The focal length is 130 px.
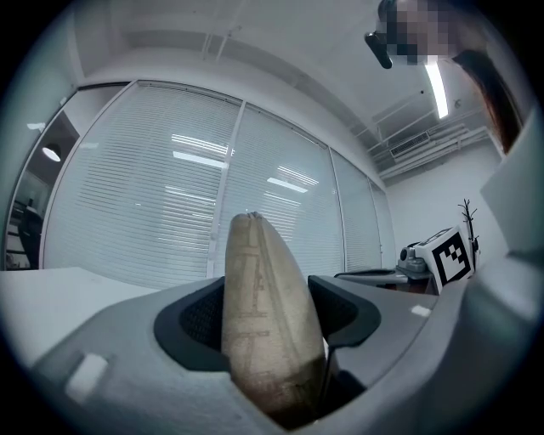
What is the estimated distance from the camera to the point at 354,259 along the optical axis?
1161 millimetres

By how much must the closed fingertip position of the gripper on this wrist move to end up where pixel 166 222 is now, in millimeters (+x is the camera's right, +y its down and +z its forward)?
(-517, -18, 411)

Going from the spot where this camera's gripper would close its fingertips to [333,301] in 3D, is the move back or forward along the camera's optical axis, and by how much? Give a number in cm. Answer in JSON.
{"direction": "back", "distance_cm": 5.0}

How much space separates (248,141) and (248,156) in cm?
15.6

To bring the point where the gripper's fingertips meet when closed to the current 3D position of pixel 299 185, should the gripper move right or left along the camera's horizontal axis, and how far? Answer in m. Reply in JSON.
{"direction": "right", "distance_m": 0.221}

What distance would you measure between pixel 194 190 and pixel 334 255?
3.729ft

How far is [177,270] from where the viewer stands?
0.492 m

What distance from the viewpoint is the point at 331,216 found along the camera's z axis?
3.692 feet

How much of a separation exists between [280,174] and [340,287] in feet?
3.140

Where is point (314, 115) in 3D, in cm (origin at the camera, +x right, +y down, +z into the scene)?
(61.6, -144.8, 153.7)

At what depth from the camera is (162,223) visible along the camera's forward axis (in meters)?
0.510

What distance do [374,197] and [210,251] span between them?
259.1cm

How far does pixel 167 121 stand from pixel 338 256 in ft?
5.606

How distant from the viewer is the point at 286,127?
118.5 centimetres

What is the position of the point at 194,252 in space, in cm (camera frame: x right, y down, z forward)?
(-37.1, 18.2, 55.2)

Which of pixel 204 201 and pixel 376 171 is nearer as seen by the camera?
pixel 204 201

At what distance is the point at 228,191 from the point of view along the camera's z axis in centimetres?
71.5

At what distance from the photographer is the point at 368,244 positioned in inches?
54.89

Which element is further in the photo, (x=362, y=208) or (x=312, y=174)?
(x=362, y=208)

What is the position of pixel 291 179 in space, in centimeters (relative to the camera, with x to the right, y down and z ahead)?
(15.5, -28.0, 99.2)

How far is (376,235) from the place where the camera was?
1595 millimetres

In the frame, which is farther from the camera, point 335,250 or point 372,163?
point 372,163

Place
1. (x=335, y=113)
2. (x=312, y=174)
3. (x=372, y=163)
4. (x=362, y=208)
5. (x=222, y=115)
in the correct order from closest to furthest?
(x=222, y=115) → (x=312, y=174) → (x=362, y=208) → (x=335, y=113) → (x=372, y=163)

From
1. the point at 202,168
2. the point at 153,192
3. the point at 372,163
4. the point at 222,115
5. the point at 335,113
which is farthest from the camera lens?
the point at 372,163

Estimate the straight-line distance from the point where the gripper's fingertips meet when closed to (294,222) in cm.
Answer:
79.8

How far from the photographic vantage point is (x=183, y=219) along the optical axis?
1.852 ft

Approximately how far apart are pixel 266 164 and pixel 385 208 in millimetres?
2805
